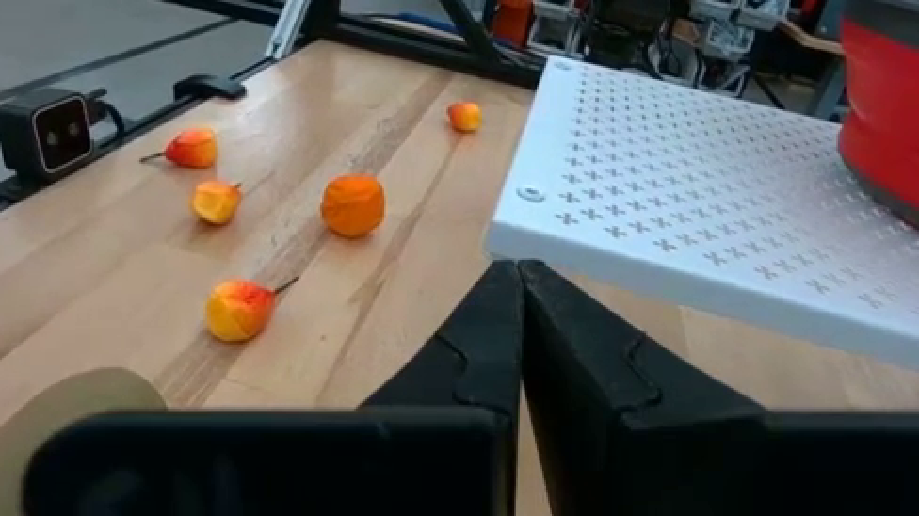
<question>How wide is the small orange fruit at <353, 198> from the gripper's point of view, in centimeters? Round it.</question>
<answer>4</answer>
